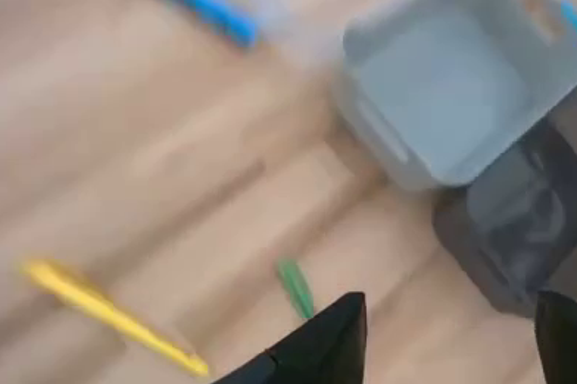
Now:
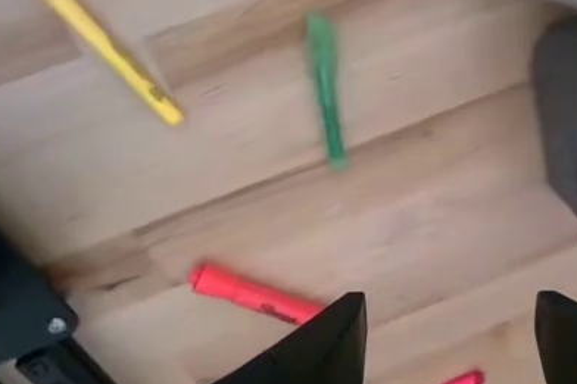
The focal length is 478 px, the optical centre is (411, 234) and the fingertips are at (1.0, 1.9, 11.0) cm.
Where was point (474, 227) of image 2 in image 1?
[457, 369]
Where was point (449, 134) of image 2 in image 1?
[402, 309]
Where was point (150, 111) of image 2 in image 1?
[184, 369]
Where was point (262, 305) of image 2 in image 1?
out of view
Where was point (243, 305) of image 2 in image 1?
out of view
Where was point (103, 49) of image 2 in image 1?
[147, 337]
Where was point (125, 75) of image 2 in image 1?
[165, 351]
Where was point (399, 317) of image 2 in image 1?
out of view
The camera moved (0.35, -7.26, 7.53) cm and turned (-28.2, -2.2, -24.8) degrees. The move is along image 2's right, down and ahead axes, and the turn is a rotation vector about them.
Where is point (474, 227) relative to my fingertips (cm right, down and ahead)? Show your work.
In image 1: (457, 369)
Lens distortion: small
With the camera's turn undone = (457, 369) rotated by (28.2, 2.2, 24.8) degrees = (465, 147)
Disparity in y = 147 - 227 = -80 px
Pixels from centre = 147 - 234 = -87 px
Depth = (focal length · move down - pixels from centre · move ahead) / disparity = (478 · (-7.26) - (-87) · 7.53) / (-80) = (-3470.28 - (-655.11)) / (-80) = -2815.17 / (-80) = 35.2 cm
Right of the camera = (x - centre x) · depth / focal length = (474 - 411) · 35.2 / 478 = 4.6 cm
Down from the camera = (y - centre y) · depth / focal length = (227 - 234) · 35.2 / 478 = -0.5 cm
From the fingertips = (right, down, depth) - fingertips = (4.6, -0.5, 35.2) - (1.0, 1.9, 11.0) = (3.6, -2.4, 24.2) cm
Between the fingers? no
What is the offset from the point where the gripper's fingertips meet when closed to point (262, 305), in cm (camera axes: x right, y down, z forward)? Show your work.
In image 1: out of view, so can't triangulate
Depth ≈ 31.4 cm
Right of the camera = (x - centre x) · depth / focal length = (262 - 411) · 31.4 / 478 = -9.8 cm
Down from the camera = (y - centre y) · depth / focal length = (305 - 234) · 31.4 / 478 = 4.7 cm
From the fingertips = (right, down, depth) - fingertips = (-9.8, 4.7, 31.4) - (1.0, 1.9, 11.0) = (-10.8, 2.8, 20.4) cm
Between the fingers? no
